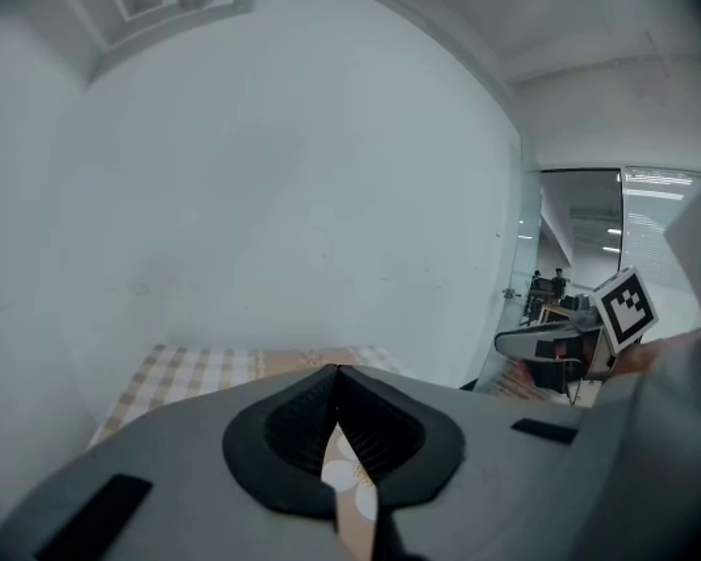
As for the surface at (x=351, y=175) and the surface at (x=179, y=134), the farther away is the surface at (x=351, y=175).
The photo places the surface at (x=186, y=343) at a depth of 0.52 m.
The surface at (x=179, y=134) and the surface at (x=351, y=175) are 0.60 m apart.
